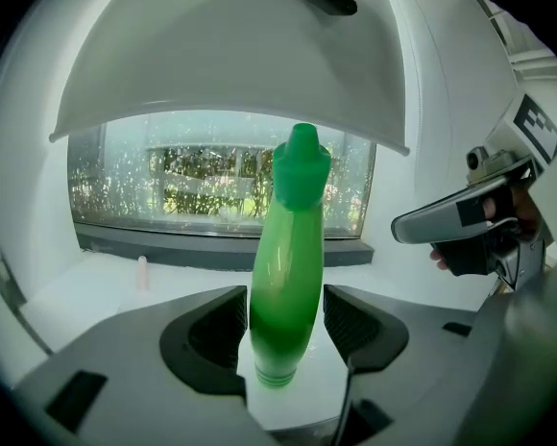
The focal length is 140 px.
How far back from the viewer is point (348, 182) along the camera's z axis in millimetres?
414

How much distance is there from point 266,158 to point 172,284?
39.7 centimetres

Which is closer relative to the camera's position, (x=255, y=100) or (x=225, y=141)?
(x=255, y=100)

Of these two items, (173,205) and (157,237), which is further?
(173,205)

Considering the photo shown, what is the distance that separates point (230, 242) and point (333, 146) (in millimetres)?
404

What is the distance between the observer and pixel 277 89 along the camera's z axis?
18.7 cm

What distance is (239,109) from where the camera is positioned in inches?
7.52

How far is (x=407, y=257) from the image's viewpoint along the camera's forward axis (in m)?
0.268

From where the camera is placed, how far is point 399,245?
293 mm

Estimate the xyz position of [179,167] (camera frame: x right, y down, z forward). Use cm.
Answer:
(-30.6, -16.6, 38.3)

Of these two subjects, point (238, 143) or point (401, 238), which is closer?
point (401, 238)

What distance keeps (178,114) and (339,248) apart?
2.046ft

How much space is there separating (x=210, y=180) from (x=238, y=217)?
0.463 feet

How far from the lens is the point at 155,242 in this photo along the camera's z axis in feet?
0.987

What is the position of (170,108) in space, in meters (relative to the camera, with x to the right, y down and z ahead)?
(-0.168, -0.172, 0.158)

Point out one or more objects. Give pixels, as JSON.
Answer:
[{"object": "bottle", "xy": [286, 260]}, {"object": "dark-framed window", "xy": [221, 188]}]

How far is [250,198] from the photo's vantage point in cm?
43.3

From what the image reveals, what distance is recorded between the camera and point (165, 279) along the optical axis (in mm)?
261
